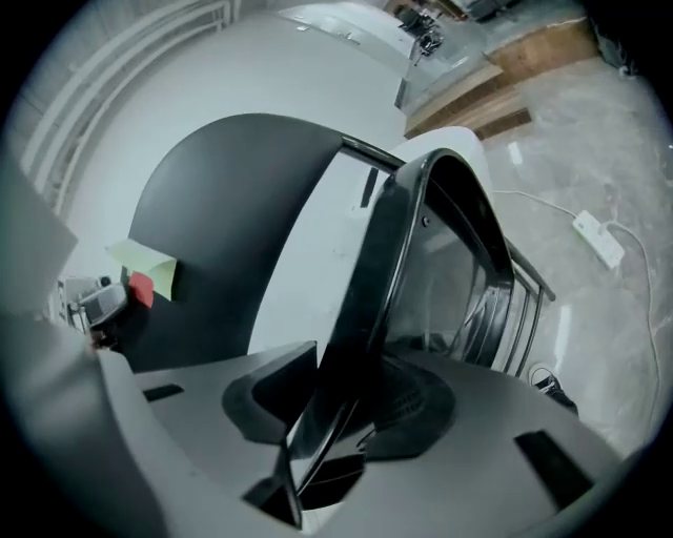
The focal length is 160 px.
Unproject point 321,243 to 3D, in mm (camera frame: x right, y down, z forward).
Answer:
(-93, -129, 954)

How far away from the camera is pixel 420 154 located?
0.500m

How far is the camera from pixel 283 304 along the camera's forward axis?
2.879 ft

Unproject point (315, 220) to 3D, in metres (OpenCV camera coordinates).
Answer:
(-0.125, -0.268, 0.937)

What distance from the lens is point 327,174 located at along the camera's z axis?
0.955 meters

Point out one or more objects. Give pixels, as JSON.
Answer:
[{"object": "backrest", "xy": [232, 222]}]

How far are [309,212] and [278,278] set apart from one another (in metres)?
0.432

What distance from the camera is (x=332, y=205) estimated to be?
38.40 inches

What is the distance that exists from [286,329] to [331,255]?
0.525 m

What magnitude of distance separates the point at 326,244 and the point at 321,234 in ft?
0.217

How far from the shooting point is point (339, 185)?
98.6 cm

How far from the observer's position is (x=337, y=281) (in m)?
0.999

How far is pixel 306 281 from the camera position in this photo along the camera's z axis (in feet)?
3.037

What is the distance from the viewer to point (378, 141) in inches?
43.63

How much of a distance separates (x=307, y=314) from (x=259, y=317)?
28.4cm
